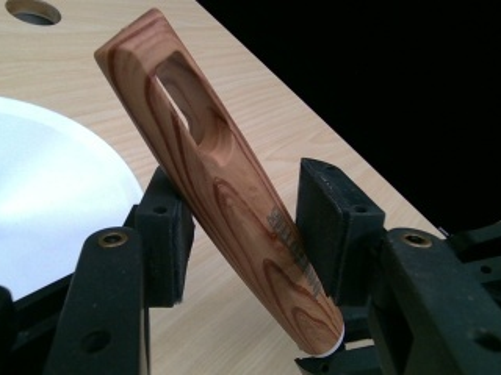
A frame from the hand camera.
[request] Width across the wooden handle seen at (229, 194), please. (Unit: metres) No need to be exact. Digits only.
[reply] 0.02
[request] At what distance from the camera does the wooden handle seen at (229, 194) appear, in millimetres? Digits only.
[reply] 87
